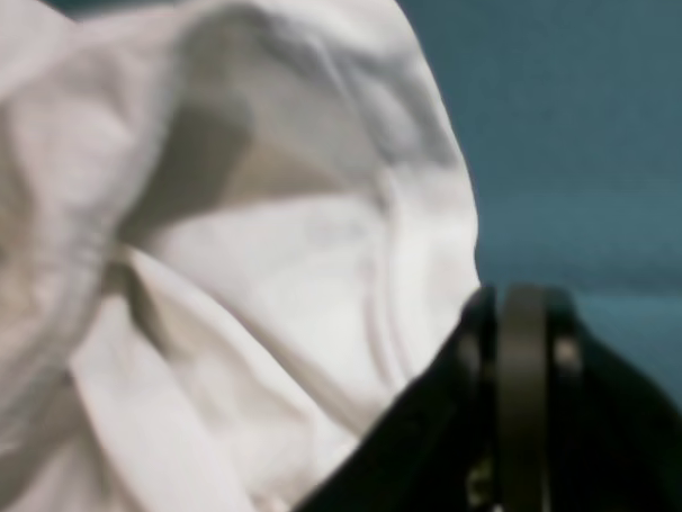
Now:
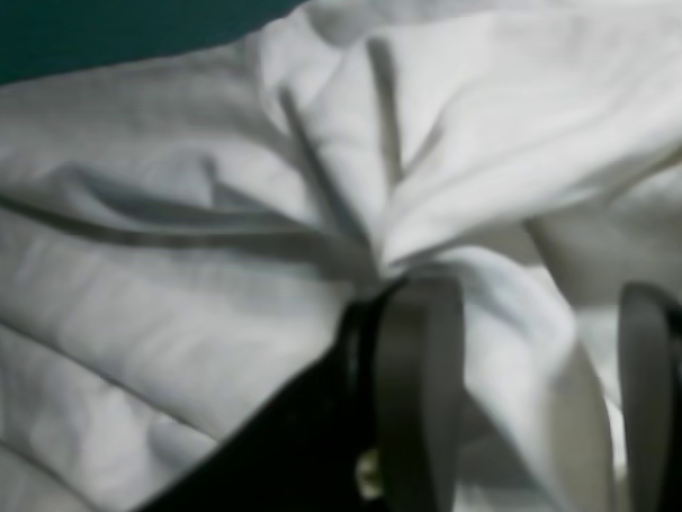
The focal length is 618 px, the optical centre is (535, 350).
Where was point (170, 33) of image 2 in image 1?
out of view
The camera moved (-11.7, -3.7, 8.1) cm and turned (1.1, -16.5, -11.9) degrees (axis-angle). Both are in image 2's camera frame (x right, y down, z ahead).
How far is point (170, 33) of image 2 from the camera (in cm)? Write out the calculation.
In image 1: out of view, so can't triangulate
Depth ≈ 29.8 cm
